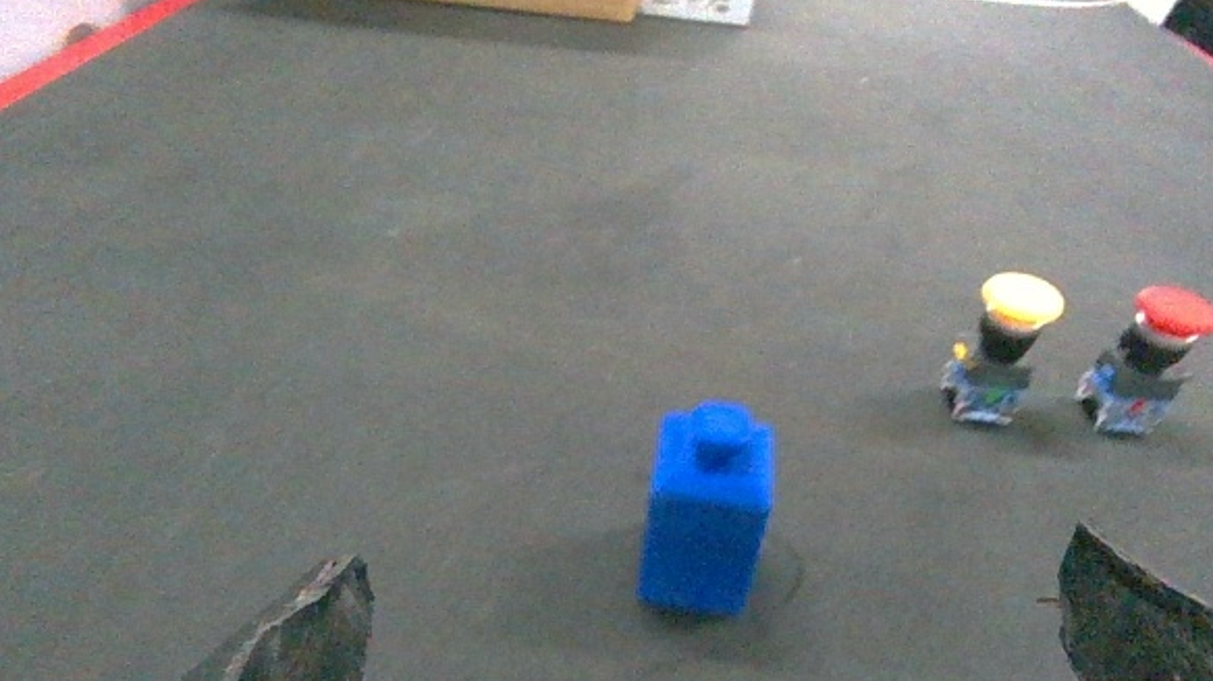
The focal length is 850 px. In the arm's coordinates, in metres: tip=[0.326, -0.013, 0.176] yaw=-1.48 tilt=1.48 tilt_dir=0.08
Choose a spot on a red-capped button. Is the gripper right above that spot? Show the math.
Red-capped button: pixel (1178, 312)
Going straight down, the gripper lands: below the picture
Offset right in the picture ≈ 0.281 m
Offset up in the picture ≈ 0.299 m
Picture right, in the arm's axes = (cos(yaw), sin(yaw)) = (cos(-1.48), sin(-1.48)) = (0.091, -0.996)
Picture up, in the arm's axes = (-sin(yaw), cos(yaw)) = (0.996, 0.091)
Move = offset right × picture right + offset up × picture up = 0.281 × (0.091, -0.996) + 0.299 × (0.996, 0.091) = (0.323, -0.253) m
Goal = tip + move = (0.326, -0.013) + (0.323, -0.253) = (0.649, -0.266) m
Length of the move = √(0.323² + (-0.253)²) = 0.410 m
Lined up (within 0.02 m)? 0.410 ≥ 0.02, so no
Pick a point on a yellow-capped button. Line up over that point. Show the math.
Yellow-capped button: pixel (1020, 300)
Going straight down, the gripper lands: below the picture
Offset right in the picture ≈ 0.199 m
Offset up in the picture ≈ 0.303 m
Picture right, in the arm's axes = (cos(yaw), sin(yaw)) = (cos(-1.48), sin(-1.48)) = (0.091, -0.996)
Picture up, in the arm's axes = (-sin(yaw), cos(yaw)) = (0.996, 0.091)
Move = offset right × picture right + offset up × picture up = 0.199 × (0.091, -0.996) + 0.303 × (0.996, 0.091) = (0.320, -0.171) m
Goal = tip + move = (0.326, -0.013) + (0.320, -0.171) = (0.646, -0.184) m
Length of the move = √(0.320² + (-0.171)²) = 0.363 m
Lined up already (within 0.02 m)? 0.363 ≥ 0.02, so no
